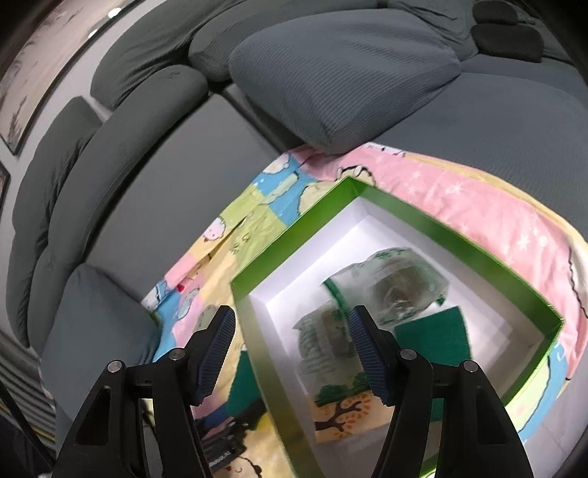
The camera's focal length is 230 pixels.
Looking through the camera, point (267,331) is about 0.25 meters away.
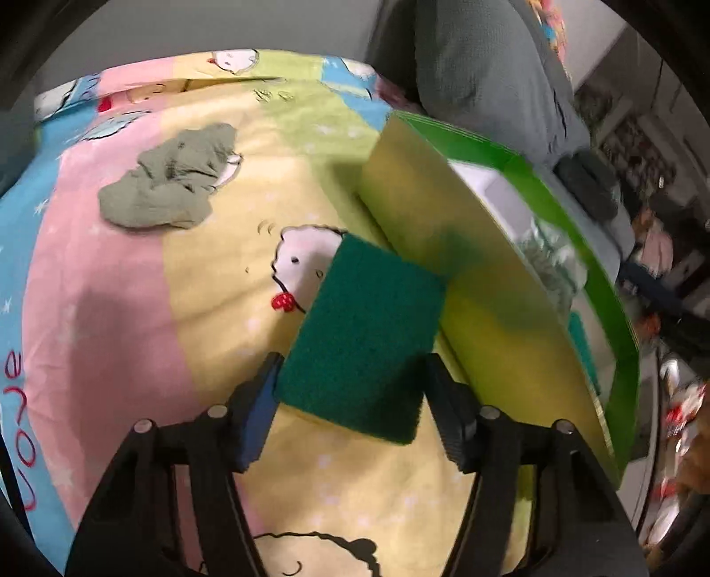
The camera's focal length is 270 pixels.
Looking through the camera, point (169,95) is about 0.24 meters away.
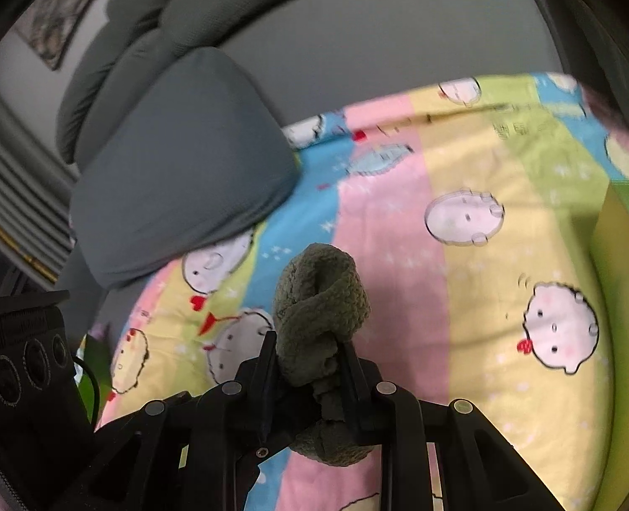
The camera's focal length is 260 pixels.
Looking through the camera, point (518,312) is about 0.14 meters away.
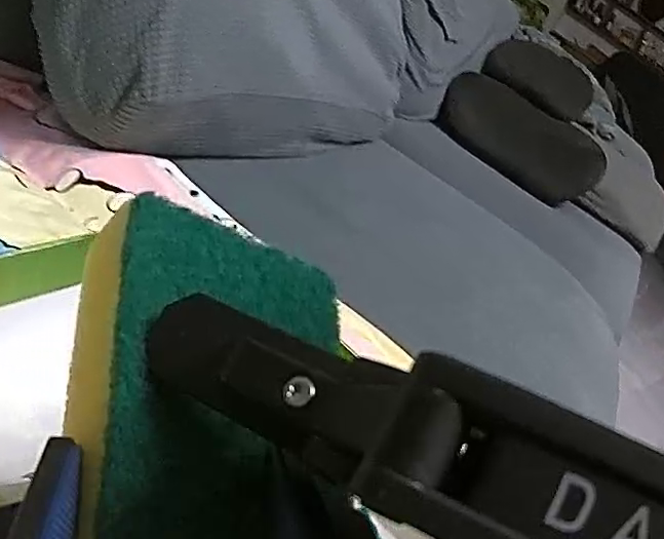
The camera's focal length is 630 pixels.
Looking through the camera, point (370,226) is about 0.69 meters away.
